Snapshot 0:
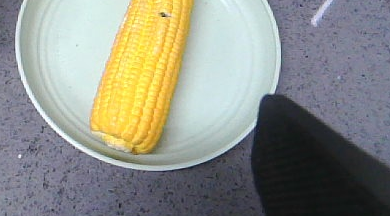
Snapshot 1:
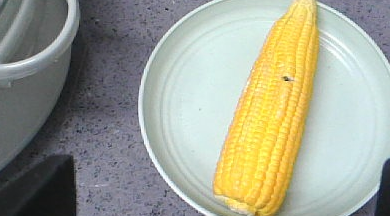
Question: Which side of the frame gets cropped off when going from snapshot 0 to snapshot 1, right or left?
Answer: right

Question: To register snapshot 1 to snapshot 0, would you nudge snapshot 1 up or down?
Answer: up

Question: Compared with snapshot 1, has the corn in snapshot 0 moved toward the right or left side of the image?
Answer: left

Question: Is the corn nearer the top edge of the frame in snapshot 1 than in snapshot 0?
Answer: no

